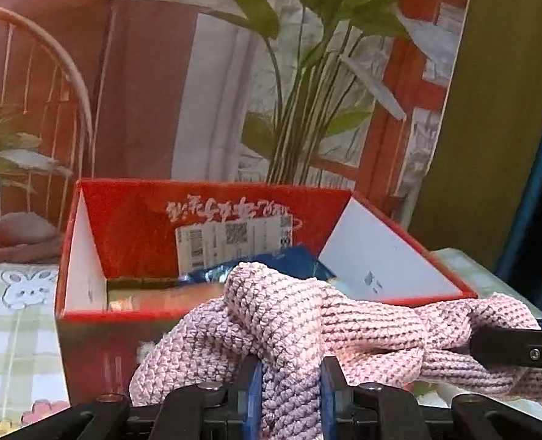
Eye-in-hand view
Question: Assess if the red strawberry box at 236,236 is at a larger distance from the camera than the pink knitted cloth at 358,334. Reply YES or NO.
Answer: YES

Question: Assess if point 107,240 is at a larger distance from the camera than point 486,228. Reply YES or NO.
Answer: NO

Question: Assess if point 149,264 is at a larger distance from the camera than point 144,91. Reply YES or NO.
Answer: NO

